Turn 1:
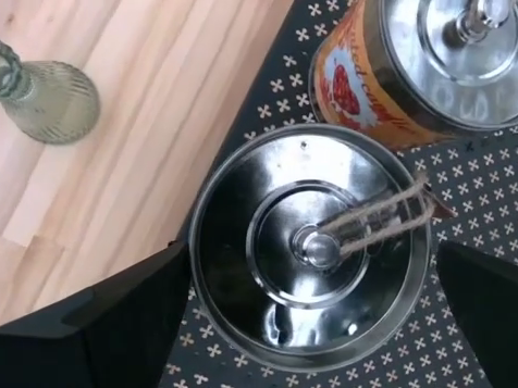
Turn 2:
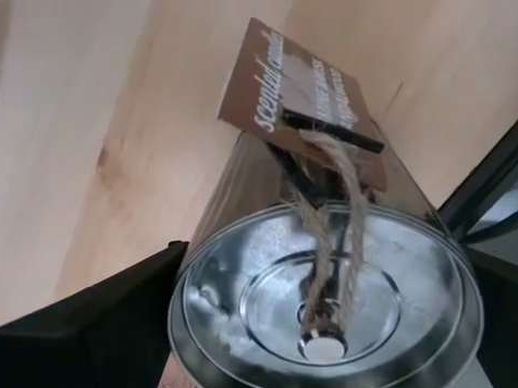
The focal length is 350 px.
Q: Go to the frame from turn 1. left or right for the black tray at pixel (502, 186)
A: right
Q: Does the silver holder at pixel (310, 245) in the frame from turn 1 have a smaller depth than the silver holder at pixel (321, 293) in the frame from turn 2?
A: No.
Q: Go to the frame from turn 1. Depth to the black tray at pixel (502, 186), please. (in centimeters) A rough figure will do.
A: 22
